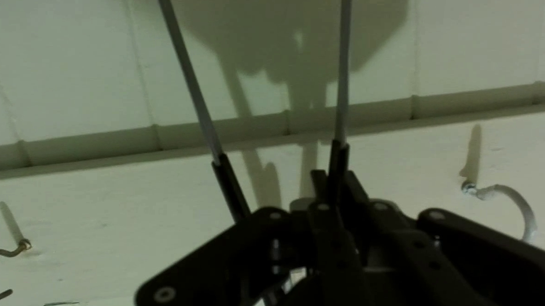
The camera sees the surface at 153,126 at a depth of 212 millimetres.
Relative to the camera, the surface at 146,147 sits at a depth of 215 millimetres.
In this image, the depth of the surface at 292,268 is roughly 126 millimetres.
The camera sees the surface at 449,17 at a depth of 207 millimetres.
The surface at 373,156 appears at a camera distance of 208 millimetres.
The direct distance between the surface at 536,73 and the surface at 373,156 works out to 123 millimetres.
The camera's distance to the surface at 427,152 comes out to 210 millimetres.
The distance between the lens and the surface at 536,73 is 222 millimetres.
